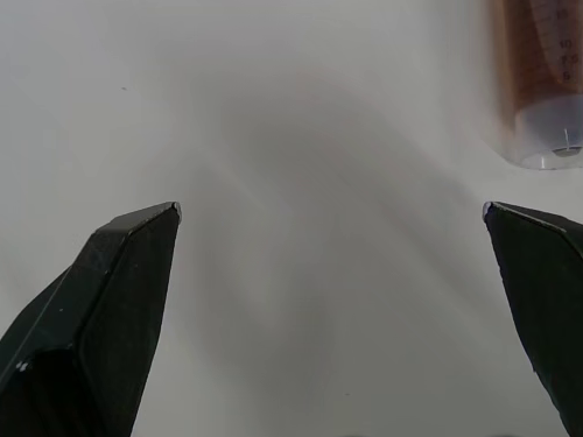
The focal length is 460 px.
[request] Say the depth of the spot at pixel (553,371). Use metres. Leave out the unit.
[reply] 0.079
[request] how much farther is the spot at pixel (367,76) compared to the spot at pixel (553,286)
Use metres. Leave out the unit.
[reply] 0.078
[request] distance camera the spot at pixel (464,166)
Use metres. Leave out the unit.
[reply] 0.147
